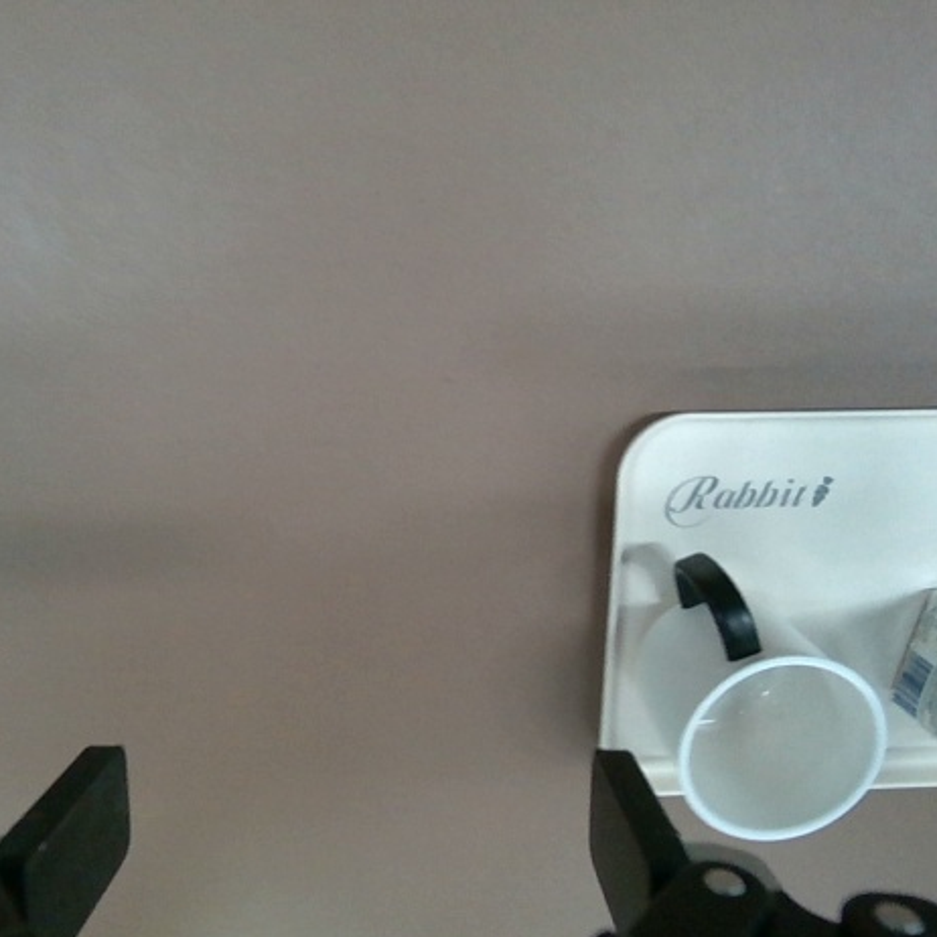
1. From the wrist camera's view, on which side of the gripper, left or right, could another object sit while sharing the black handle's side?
right
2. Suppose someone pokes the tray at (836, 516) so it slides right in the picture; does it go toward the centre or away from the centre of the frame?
away from the centre
